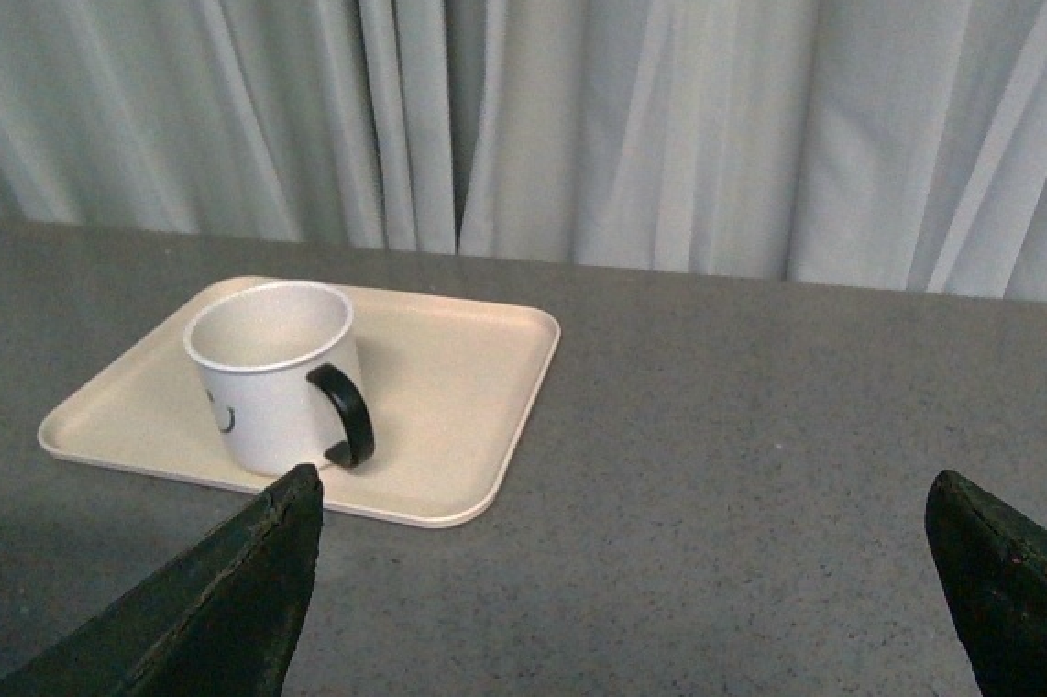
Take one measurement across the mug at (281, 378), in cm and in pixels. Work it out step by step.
Actual size ≈ 8.4 cm
Endpoints: (206, 391), (358, 366)
Size in the image = √((358 − 206)² + (391 − 366)²) = 154 px
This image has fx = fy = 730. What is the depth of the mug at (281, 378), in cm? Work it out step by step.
Depth = focal length × actual size / size in the image = 730 × 8.4 / 154 = 39.8 cm
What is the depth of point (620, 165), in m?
0.595
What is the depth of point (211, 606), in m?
0.072
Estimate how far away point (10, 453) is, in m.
0.463
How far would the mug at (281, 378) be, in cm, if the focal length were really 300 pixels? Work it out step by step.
Depth = focal length × actual size / size in the image = 300 × 8.4 / 154 = 16.4 cm
